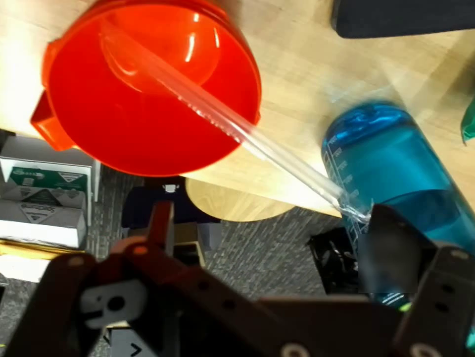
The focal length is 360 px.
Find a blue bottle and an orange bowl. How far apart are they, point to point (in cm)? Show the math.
Blue bottle: at (408, 153), depth ≈ 29.9 cm
Orange bowl: at (126, 133), depth ≈ 29.6 cm
Offset in the image plane ≈ 23.2 cm
Depth offset = 29.9 − 29.6 = 0.3 cm
Straight-line distance = √(offset in the image plane² + depth offset²) = √(23.2² + 0.3²) = 23.2 cm
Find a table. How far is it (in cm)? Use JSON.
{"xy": [294, 59], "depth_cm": 30.7}
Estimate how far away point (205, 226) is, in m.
1.61
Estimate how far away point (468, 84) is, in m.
0.33
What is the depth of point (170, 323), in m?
0.10
